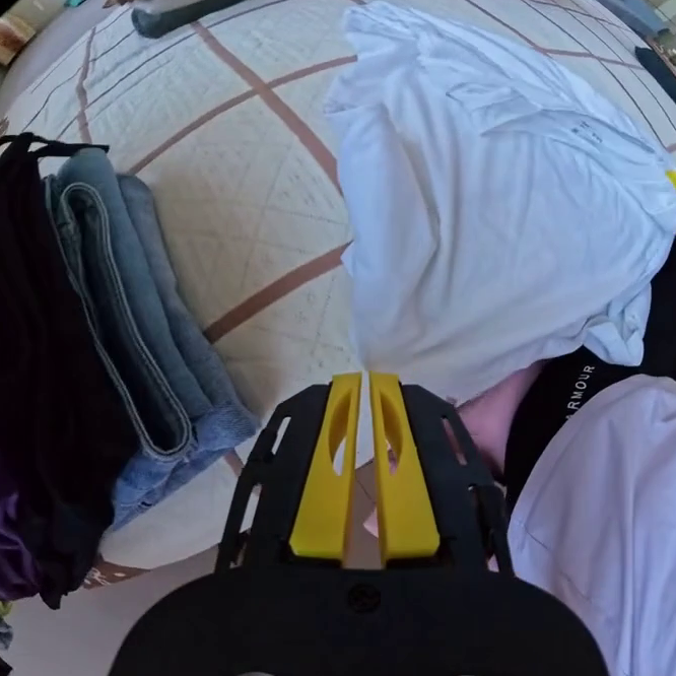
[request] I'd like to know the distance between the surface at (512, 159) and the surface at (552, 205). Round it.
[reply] 5 cm
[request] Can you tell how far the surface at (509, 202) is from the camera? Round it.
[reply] 20 cm
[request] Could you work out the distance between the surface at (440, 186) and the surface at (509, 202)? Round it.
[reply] 6 cm
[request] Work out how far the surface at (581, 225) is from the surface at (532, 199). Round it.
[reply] 6 cm
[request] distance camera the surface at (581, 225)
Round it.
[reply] 20 cm
